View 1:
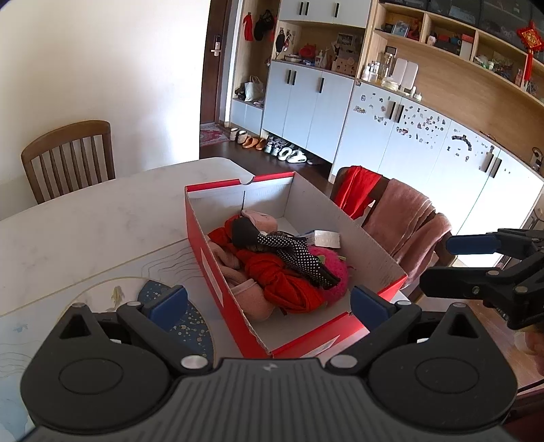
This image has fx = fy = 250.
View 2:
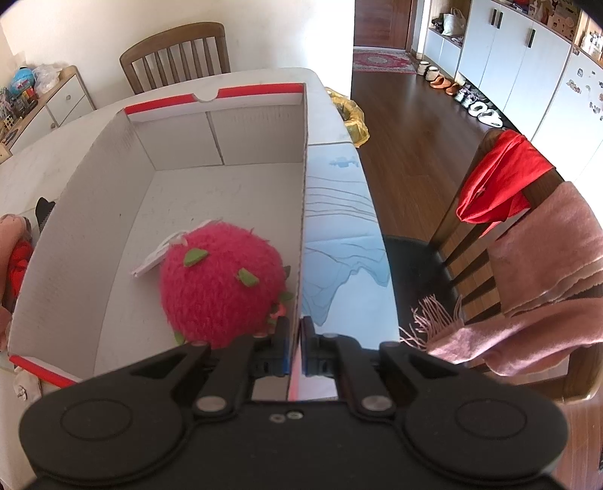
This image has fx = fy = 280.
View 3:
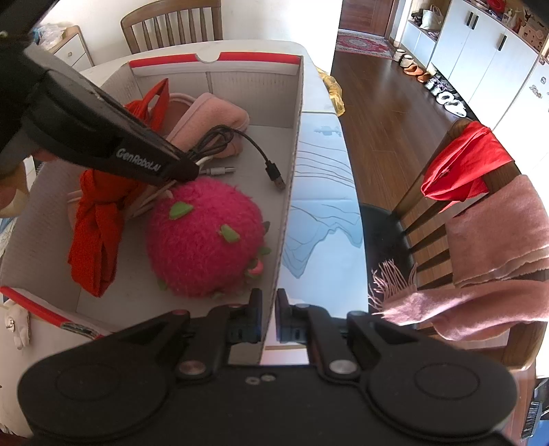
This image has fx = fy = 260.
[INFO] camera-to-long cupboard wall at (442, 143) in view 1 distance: 1431 mm
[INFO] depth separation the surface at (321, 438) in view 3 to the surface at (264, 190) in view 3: 206 mm
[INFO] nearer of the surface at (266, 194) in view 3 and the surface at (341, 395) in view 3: the surface at (341, 395) in view 3
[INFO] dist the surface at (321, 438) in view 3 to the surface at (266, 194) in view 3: 221 mm
